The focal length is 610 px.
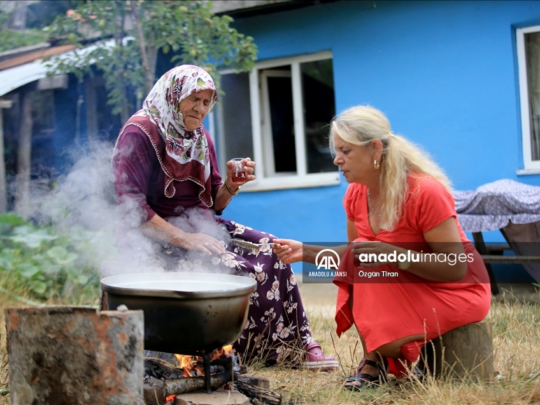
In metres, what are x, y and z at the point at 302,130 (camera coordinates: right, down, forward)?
(0.43, -0.95, 7.98)

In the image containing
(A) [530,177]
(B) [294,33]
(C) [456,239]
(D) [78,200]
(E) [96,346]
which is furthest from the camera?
(B) [294,33]

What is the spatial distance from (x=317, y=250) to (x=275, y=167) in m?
5.28

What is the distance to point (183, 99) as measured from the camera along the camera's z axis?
357 cm

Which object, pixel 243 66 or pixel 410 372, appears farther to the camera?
pixel 243 66

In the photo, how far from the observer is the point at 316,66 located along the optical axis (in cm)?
808

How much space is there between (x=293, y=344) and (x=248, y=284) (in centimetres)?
108

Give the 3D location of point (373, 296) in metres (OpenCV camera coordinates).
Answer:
(0.53, 0.48, 3.13)

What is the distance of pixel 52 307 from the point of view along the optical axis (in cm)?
243

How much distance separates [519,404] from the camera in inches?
110

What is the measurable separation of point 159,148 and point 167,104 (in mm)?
274

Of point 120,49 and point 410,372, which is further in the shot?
point 120,49

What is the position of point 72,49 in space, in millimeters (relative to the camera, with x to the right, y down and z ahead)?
(-2770, -2153, 8605)

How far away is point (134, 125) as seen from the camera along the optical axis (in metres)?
3.63

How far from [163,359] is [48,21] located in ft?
29.5

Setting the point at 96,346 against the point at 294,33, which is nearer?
the point at 96,346

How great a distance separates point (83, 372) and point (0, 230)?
18.4 feet

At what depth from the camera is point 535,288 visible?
6.25 m

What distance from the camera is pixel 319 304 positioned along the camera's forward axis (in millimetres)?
6195

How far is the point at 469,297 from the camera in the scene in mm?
3088

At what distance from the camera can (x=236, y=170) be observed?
3686 millimetres

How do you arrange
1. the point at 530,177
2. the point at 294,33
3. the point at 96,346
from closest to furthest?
the point at 96,346, the point at 530,177, the point at 294,33

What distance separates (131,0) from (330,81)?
2.77m
